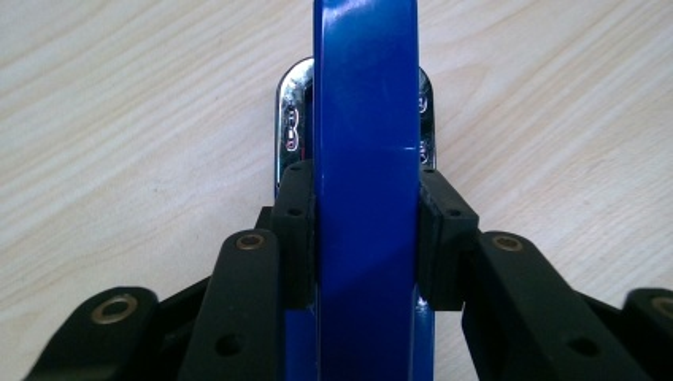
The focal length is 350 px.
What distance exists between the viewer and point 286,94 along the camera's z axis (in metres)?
0.126

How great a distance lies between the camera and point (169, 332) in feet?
0.217

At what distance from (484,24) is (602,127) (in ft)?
0.213

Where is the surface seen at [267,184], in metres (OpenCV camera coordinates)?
(-0.029, -0.002, 0.144)

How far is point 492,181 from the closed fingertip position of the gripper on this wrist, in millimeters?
59

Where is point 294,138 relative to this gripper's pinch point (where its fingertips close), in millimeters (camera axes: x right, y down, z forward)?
(-25, -21, 16)

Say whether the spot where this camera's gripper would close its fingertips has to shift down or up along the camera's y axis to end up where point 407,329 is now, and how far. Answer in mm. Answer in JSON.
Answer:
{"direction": "down", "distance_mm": 35}

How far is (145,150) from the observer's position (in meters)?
0.150

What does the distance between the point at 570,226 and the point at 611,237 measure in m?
0.016

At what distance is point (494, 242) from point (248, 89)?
12.0 cm

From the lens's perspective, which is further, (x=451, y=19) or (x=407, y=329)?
(x=451, y=19)

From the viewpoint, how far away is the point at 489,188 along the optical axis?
0.138 meters

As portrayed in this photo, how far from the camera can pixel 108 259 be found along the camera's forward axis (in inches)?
5.60

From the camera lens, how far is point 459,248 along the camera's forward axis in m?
0.079

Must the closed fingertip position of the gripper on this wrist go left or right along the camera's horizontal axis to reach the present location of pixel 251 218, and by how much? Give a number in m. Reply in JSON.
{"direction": "left", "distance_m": 0.045}

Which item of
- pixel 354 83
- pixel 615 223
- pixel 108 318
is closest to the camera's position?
pixel 108 318

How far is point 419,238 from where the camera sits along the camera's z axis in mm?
89

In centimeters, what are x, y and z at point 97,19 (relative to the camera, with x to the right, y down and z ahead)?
(-11.4, -8.1, 16.2)

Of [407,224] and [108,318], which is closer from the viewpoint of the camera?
[108,318]

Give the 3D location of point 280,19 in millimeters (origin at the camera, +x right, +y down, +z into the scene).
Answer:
(-26, -78, 157)

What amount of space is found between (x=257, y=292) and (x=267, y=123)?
0.333ft

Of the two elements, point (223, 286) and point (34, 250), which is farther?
point (34, 250)

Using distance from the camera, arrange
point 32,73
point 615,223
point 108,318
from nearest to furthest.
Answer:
point 108,318, point 615,223, point 32,73

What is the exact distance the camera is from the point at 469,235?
78 mm

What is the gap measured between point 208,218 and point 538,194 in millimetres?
134

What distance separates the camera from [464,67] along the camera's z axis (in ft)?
0.483

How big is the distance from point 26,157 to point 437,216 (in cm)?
17.8
